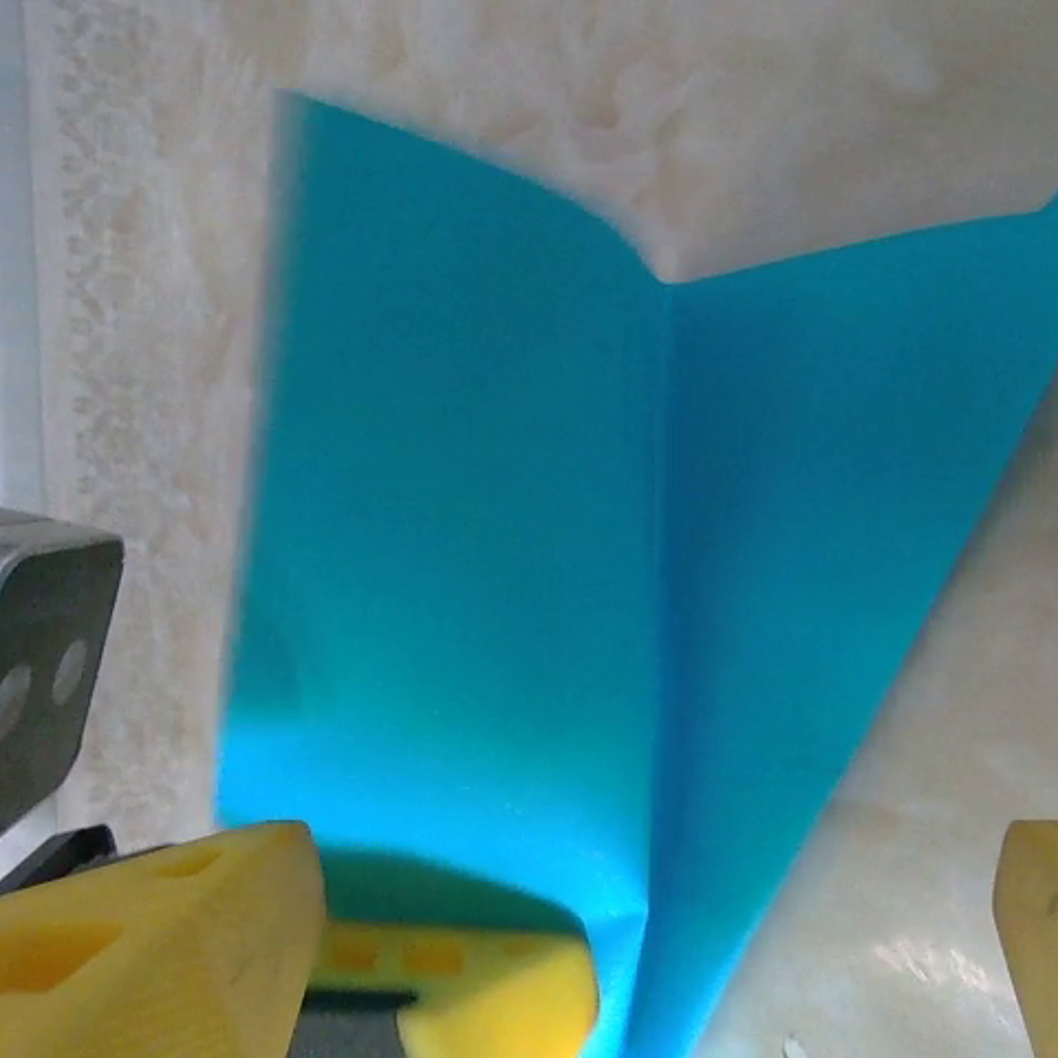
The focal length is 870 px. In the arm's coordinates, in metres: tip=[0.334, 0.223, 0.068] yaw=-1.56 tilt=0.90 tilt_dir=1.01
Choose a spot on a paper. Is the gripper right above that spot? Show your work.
Paper: pixel (702, 468)
Where the gripper would land: (926, 763)
Offset right in the picture ~ -0.039 m
Offset up in the picture ~ 0.046 m
Picture right, in the arm's axes = (cos(yaw), sin(yaw)) = (cos(-1.56), sin(-1.56)) = (0.011, -1.000)
Picture up, in the arm's axes = (-sin(yaw), cos(yaw)) = (1.000, 0.011)
Move = offset right * picture right + offset up * picture up = -0.039 * (0.011, -1.000) + 0.046 * (1.000, 0.011) = (0.046, 0.040) m
Target = tip + move = (0.334, 0.223) + (0.046, 0.040) = (0.380, 0.263) m
Length of the move = sqrt(0.046**2 + 0.040**2) = 0.061 m
Lined up (within 0.02 m)? 0.061 >= 0.02, so no
